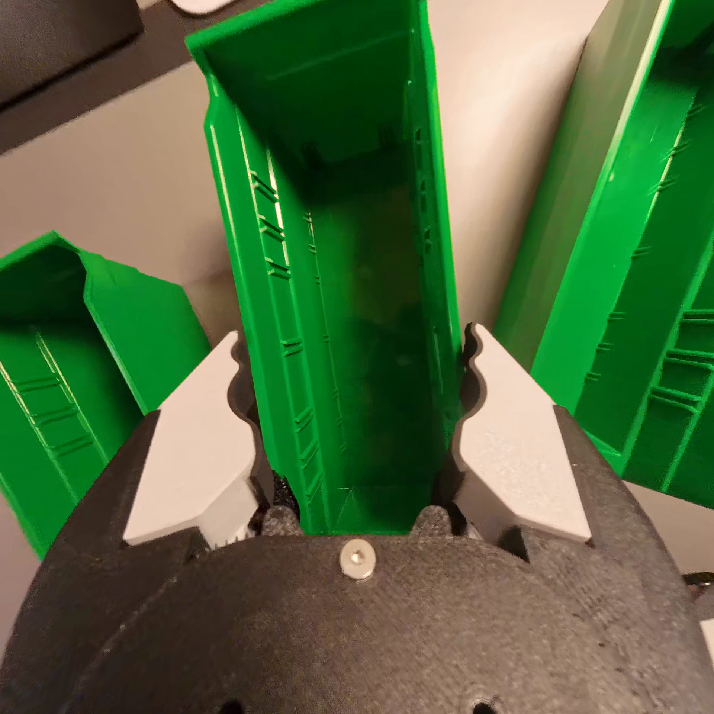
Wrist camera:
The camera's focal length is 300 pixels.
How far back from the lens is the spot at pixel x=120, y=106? Approx. 0.236 meters.
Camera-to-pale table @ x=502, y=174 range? Approx. 0.219 meters.
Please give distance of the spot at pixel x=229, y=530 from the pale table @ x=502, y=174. Approx. 0.267 meters.
